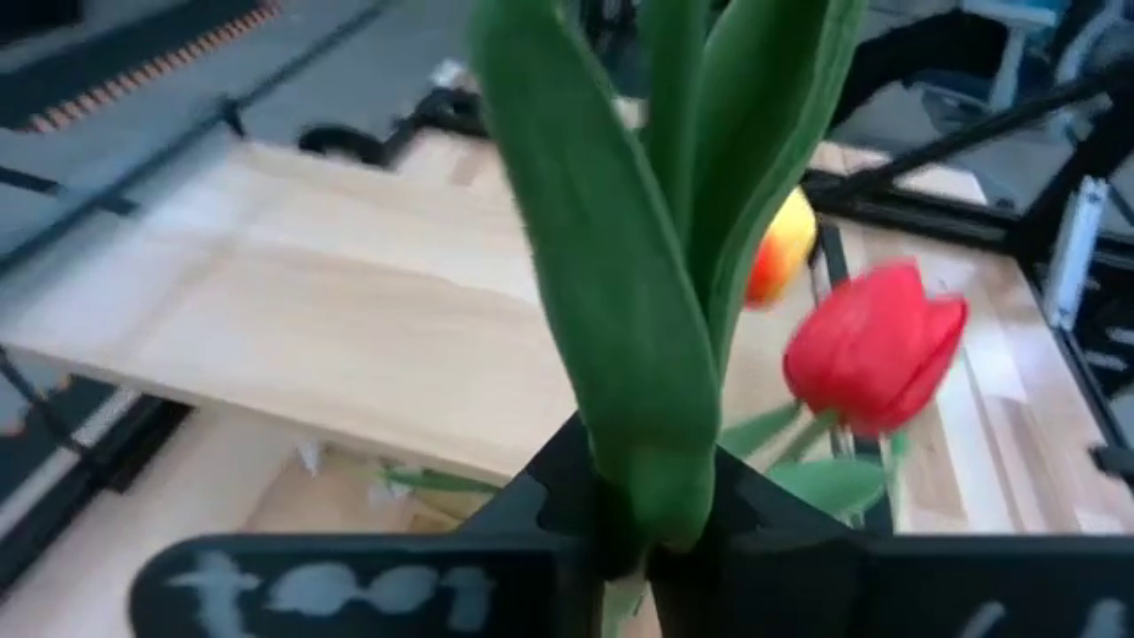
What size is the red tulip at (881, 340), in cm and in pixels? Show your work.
Actual size ≈ 3.9 cm
Opposite edges: (829, 410), (923, 285)
Size in the image = √((923 − 829)² + (410 − 285)²) = 156 px
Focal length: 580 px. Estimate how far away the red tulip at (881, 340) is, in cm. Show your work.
Depth = focal length × actual size / size in the image = 580 × 3.9 / 156 = 14.5 cm
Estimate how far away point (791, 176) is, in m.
0.078
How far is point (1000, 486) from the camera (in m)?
0.441
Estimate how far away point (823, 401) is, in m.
0.144
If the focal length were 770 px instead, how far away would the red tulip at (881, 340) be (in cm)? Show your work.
Depth = focal length × actual size / size in the image = 770 × 3.9 / 156 = 19.2 cm
